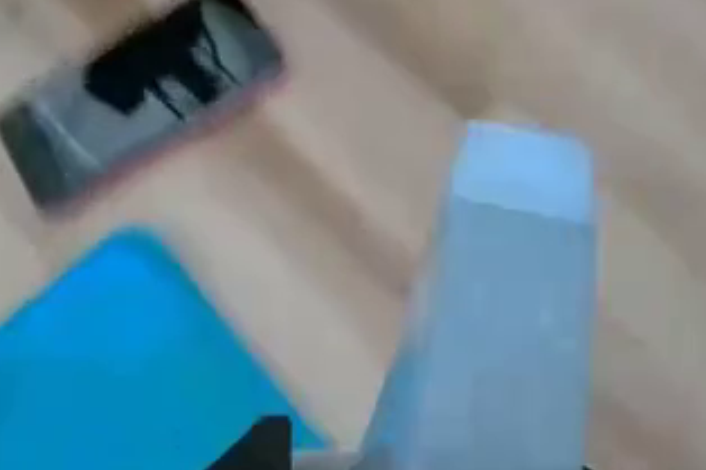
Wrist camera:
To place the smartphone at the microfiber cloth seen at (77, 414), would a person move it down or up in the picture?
Down
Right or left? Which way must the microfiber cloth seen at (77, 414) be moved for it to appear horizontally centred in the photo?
Right
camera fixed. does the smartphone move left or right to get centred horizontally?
Right
